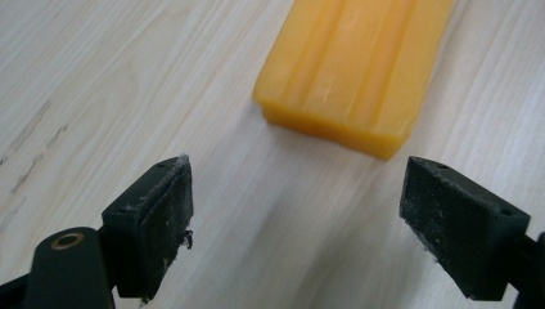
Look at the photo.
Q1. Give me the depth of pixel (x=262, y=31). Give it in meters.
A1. 0.177 meters.

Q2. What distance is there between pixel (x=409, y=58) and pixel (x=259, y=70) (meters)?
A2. 0.084 meters.

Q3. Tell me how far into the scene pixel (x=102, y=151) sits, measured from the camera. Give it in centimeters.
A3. 17.2 centimeters.

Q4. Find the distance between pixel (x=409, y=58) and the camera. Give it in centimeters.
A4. 11.8 centimeters.

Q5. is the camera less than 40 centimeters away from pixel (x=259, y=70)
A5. Yes.

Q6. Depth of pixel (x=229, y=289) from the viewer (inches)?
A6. 5.3 inches.

